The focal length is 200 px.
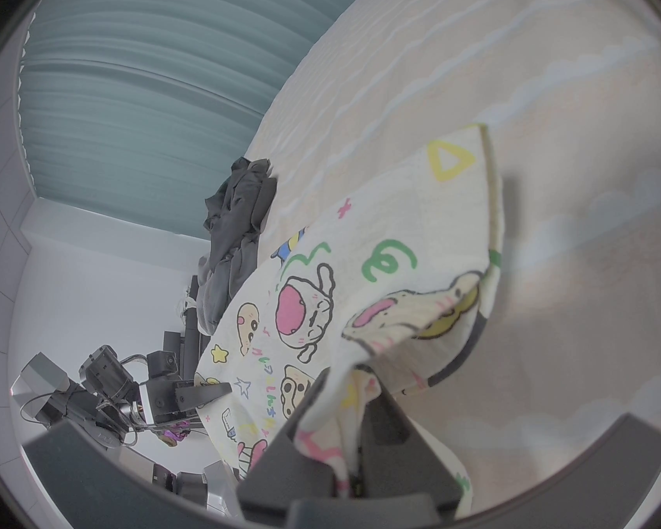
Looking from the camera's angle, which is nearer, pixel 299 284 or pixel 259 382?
pixel 299 284

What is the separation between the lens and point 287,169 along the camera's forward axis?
340 mm

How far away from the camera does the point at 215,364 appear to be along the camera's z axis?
0.671ft

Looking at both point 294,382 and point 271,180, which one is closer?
point 294,382

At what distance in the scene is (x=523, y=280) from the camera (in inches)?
2.29

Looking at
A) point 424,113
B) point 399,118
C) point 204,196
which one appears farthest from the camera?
point 204,196

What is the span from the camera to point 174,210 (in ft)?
6.05

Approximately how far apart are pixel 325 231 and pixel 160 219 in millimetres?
2680

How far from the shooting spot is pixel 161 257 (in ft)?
6.46

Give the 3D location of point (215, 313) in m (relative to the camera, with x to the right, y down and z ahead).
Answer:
(-0.205, 0.087, 0.327)

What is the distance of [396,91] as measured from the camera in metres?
0.15

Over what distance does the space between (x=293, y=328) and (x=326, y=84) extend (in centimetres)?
42.6

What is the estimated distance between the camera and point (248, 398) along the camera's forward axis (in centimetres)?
20.7

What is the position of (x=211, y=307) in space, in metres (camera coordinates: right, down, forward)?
(-0.220, 0.078, 0.339)

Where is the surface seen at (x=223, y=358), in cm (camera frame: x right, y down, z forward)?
(-13.3, 11.5, 22.1)

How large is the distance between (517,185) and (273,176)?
43.6cm

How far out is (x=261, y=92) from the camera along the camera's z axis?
104.4 cm

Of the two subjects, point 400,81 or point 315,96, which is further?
point 315,96

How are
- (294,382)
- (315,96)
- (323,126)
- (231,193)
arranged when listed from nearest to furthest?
1. (294,382)
2. (323,126)
3. (315,96)
4. (231,193)

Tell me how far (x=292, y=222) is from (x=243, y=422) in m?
0.26

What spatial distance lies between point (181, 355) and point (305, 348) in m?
2.48

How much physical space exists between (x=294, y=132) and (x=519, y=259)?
451mm

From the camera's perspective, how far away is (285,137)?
0.43m
